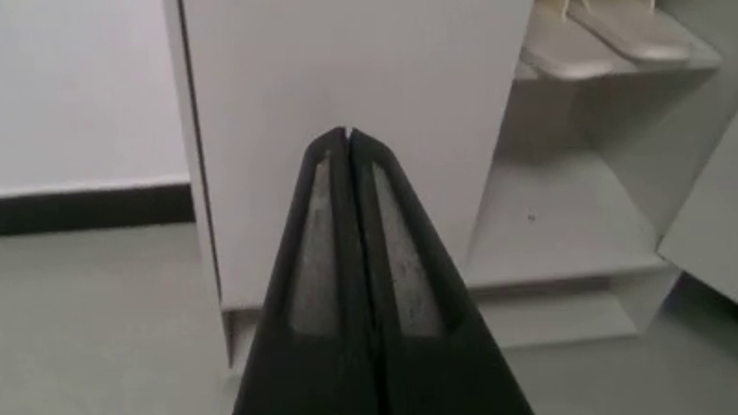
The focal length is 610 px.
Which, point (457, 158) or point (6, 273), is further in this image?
point (6, 273)

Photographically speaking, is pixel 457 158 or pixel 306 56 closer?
pixel 306 56

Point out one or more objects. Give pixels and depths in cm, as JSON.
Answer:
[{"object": "shut door", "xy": [355, 21], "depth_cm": 37.5}]

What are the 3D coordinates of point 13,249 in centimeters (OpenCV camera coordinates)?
(-45.6, 5.5, 73.6)

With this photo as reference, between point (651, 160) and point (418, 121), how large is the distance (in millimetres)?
337

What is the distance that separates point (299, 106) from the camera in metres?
0.408

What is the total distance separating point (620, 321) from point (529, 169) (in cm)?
19.8

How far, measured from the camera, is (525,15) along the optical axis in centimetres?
40.4

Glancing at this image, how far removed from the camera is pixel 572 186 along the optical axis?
2.345 ft

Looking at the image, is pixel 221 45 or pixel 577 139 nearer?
pixel 221 45

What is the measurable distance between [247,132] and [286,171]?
47 mm

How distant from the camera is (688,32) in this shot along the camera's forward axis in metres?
0.586

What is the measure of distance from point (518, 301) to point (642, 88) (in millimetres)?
267

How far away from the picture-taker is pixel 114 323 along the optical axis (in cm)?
67.7

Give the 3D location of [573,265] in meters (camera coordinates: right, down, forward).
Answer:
(0.200, 0.057, 0.631)

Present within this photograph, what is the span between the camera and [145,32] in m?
0.615

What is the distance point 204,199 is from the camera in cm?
43.8

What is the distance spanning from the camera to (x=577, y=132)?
786 mm
